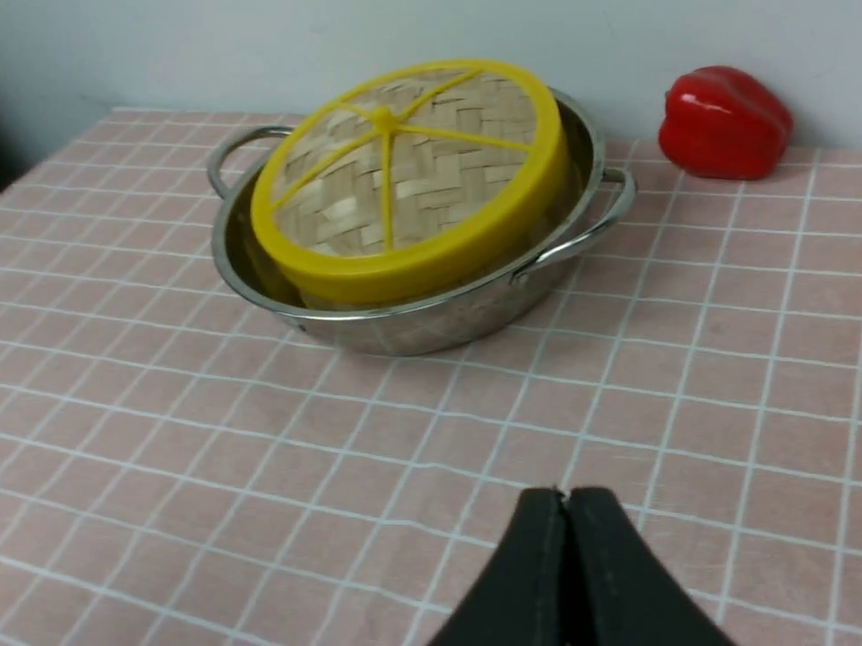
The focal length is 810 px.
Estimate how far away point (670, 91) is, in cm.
58.9
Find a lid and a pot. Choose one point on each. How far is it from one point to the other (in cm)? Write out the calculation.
Lid: pixel (411, 178), depth ≈ 51.4 cm
Pot: pixel (424, 326), depth ≈ 49.8 cm
Offset across the image ≈ 9.4 cm
Depth offset = 51.4 - 49.8 = 1.6 cm
Straight-line distance = √(offset across the image² + depth offset²) = √(9.4² + 1.6²) = 9.5 cm
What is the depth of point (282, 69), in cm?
79.1
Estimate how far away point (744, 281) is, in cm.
53.3
